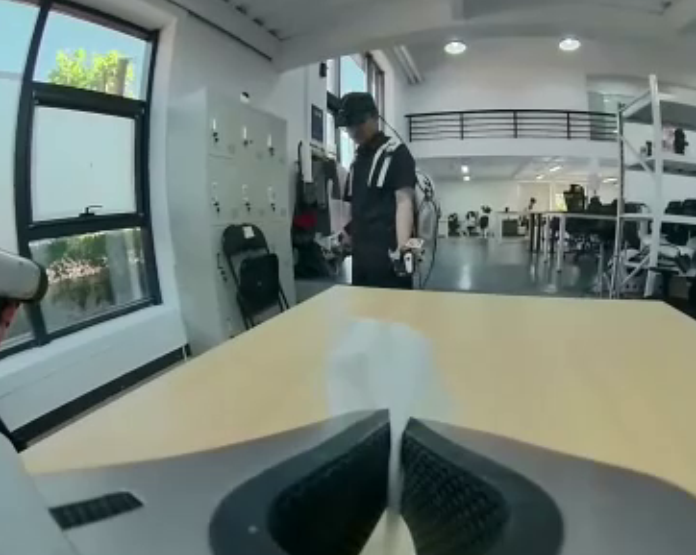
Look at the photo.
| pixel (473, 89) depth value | 13.7 ft |
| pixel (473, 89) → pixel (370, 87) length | 5.9 ft |
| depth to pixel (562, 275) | 8.6 ft |
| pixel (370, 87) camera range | 14.4 ft |
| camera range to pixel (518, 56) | 12.1 ft |
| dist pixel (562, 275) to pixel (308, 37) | 11.8 ft |
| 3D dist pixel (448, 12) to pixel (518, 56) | 10.9 ft |
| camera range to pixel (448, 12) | 5.7 ft |
